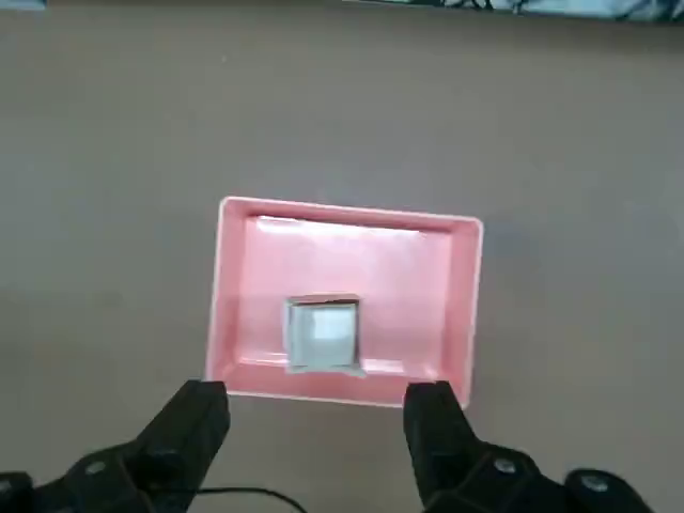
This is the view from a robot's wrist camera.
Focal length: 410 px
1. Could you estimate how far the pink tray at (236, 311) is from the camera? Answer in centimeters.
58.9 centimeters
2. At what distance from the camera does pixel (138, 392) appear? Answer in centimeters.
60.5 centimeters
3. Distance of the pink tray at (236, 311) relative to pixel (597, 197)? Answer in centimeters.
55.3 centimeters
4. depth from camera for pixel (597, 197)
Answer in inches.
23.8 inches
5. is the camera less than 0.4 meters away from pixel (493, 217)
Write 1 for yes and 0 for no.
0
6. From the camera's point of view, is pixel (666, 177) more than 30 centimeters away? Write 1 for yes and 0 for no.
1
